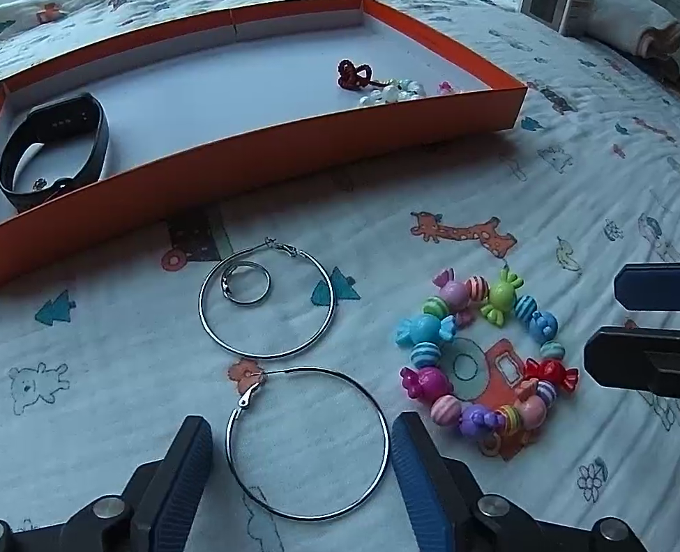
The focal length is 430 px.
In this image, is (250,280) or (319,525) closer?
(319,525)

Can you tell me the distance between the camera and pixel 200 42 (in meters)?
0.281

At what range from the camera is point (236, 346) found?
0.458 feet

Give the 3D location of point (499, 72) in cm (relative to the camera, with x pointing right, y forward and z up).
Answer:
(9.7, 22.6, 12.4)

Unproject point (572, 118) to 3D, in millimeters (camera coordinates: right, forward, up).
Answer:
(176, 273, 120)

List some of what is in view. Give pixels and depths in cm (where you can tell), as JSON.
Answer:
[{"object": "black wristband", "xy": [54, 152], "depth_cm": 20.1}, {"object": "orange tray", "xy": [232, 162], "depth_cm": 16.5}, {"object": "small ring", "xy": [246, 282]}]

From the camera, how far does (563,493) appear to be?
11.4cm

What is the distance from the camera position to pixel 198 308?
14.6cm

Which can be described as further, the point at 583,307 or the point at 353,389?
the point at 583,307

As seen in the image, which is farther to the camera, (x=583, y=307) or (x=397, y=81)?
(x=397, y=81)

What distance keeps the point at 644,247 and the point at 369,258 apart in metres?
0.160

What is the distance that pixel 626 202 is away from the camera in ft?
0.712

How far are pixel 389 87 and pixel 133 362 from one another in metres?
0.189

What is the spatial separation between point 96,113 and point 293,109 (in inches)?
4.41

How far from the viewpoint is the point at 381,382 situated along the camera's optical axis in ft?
0.447

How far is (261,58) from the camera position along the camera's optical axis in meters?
0.274

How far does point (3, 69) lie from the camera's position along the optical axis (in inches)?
10.87

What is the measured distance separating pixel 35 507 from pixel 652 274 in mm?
236
